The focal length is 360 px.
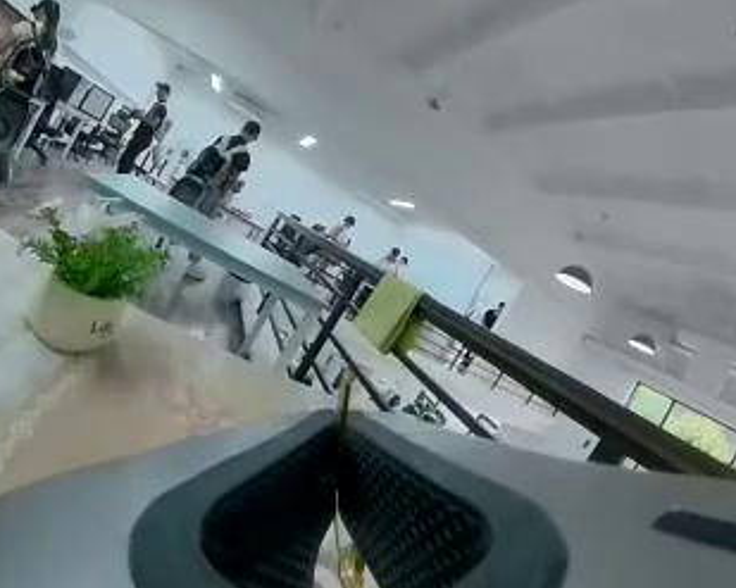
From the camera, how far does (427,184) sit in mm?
4646

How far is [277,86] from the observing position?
3699mm

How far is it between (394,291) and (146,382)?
1090 mm

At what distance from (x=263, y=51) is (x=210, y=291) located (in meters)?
2.870

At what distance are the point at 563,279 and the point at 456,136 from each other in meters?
2.328

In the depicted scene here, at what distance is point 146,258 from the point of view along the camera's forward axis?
1.279 ft

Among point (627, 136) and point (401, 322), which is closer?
point (401, 322)

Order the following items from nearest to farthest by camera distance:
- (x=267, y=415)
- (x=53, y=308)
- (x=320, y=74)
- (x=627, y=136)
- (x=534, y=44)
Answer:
1. (x=53, y=308)
2. (x=267, y=415)
3. (x=534, y=44)
4. (x=627, y=136)
5. (x=320, y=74)

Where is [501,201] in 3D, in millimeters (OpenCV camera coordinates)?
(1977, -1319, 5054)

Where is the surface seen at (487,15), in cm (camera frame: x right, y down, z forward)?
(117.6, -250.5, 267.0)

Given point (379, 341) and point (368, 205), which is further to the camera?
point (368, 205)

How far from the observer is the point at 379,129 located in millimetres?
4247

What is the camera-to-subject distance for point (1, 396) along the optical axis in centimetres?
22.7

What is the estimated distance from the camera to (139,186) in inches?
57.42

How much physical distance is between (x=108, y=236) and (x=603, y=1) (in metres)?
3.378

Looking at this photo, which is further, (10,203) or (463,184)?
(463,184)

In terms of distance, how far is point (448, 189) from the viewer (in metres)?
4.764

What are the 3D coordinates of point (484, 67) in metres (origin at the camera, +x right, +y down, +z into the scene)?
(1.335, -2.409, 3.389)

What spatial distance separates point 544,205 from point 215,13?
17.483 feet

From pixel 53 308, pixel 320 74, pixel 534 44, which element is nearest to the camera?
pixel 53 308

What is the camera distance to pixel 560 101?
3312 millimetres

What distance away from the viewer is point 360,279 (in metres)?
1.769

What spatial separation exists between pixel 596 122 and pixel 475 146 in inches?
68.55
